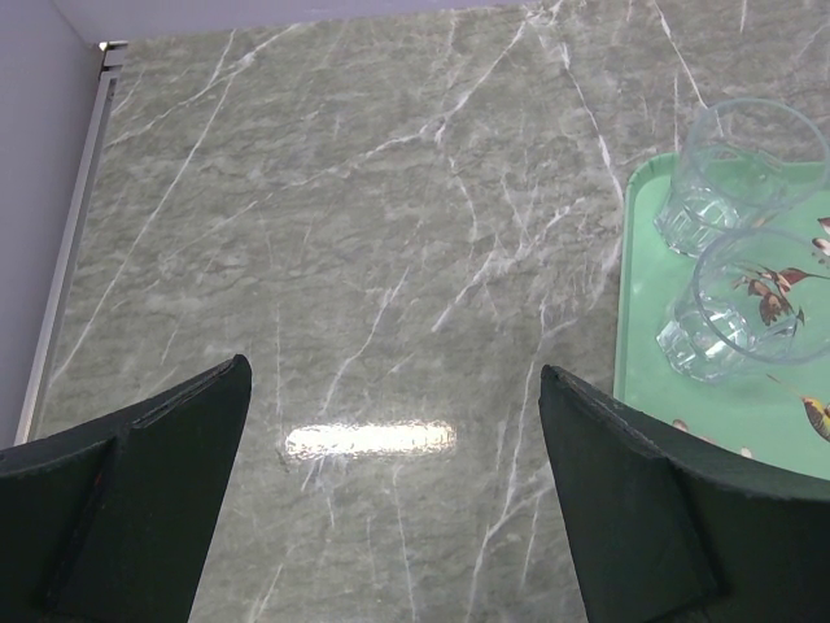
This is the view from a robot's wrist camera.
**Along the approach direction, how far is the mint-green tray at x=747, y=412 past the fingertips (inches)? No need to be exact.**
4

**Along the approach direction, how far is the metal strip at x=65, y=269 past the fingertips (inches)? No need to be exact.**
9

**Lateral offset, tool tip to the mint-green tray (inches)? No need to be exact. Positive means left.**
-9

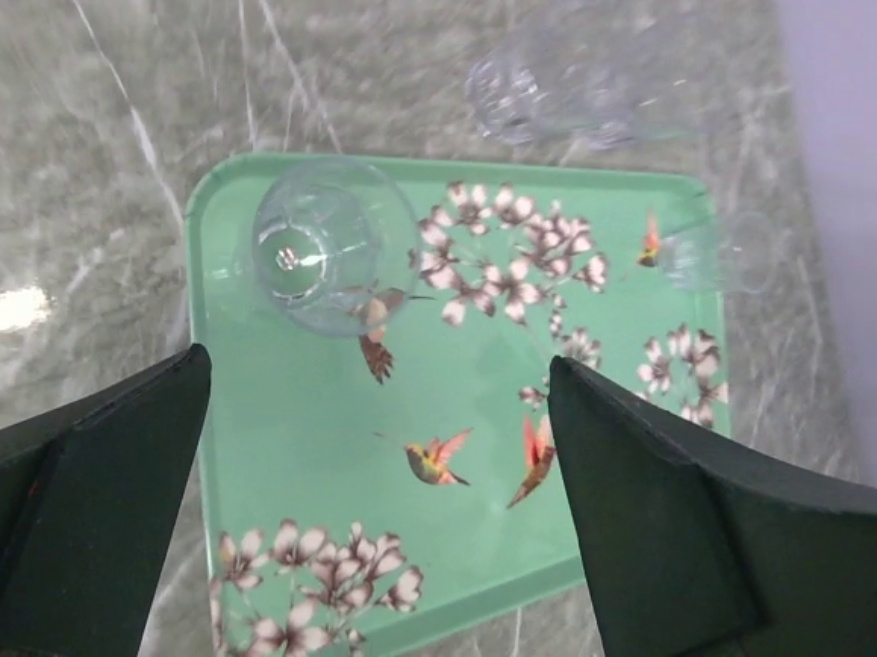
**Along the approach direction, how far is the mint-green blossom-printed tray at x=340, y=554 past the fingertips (inches)? No need to be exact.**
1

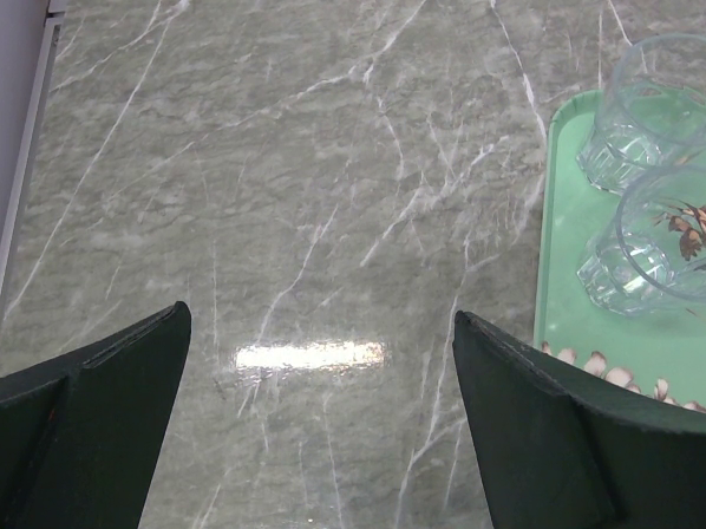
**Along the approach direction, how far is the mint-green tray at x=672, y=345 past the fingertips (inches)? No need to be exact.**
3

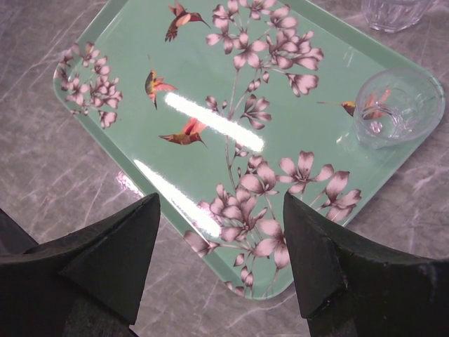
**Along the approach direction, how far is the mint-green blossom-printed tray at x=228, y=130 past the fingertips (inches)? No need to be exact.**
7

